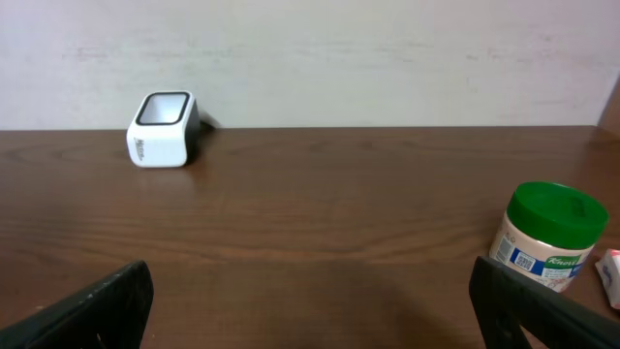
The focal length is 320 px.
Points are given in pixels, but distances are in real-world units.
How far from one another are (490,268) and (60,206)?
1.593 ft

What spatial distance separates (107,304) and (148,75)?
57.3 cm

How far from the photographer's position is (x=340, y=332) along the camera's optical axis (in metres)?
0.25

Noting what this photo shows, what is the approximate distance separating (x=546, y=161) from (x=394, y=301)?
380 mm

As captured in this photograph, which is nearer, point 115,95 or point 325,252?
point 325,252

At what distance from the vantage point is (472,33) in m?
0.51

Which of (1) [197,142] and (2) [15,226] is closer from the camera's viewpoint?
(2) [15,226]

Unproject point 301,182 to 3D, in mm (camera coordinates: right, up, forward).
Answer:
(-8, -13, 439)

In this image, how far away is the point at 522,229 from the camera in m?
0.27

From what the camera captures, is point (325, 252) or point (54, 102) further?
point (54, 102)

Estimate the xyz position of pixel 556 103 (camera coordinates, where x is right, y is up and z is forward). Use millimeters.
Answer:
(456, 128, 569)

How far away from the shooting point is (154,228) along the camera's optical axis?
363 mm

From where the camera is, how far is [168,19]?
19.93 inches

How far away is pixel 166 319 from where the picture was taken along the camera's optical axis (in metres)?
0.27

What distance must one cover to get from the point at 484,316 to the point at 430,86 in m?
0.53

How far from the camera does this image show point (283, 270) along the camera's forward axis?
30.8 centimetres

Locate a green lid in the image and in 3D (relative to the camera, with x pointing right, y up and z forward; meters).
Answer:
(547,236), at (0.197, -0.051, 0.254)

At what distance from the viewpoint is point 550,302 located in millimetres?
67
